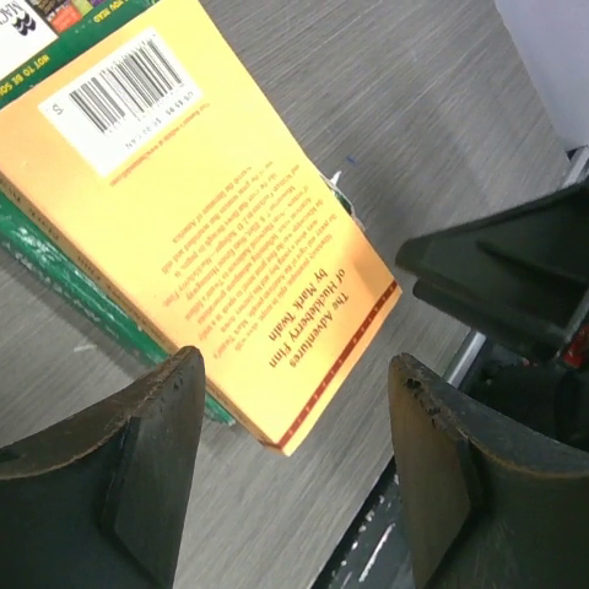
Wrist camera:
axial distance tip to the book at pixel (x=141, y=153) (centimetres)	9.1
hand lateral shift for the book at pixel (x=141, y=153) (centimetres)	6.0 left
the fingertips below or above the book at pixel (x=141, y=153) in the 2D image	below
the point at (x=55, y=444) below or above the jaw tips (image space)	below
